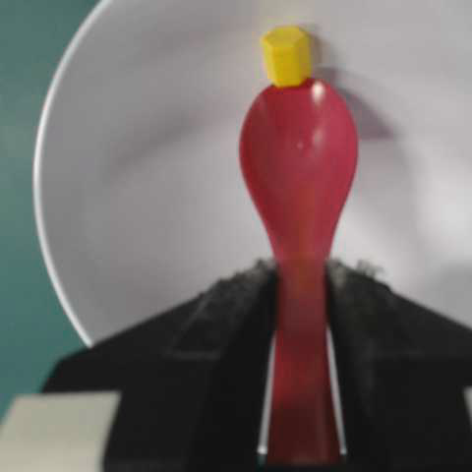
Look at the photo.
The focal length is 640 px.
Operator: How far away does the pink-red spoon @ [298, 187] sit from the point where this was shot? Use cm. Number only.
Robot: 17.6
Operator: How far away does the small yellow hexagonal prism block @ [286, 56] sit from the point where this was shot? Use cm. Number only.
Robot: 18.9
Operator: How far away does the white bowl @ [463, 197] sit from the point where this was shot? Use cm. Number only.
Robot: 21.0
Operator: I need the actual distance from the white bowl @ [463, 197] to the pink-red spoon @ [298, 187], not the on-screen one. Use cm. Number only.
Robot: 6.3
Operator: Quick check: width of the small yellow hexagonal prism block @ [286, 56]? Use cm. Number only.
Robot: 1.5
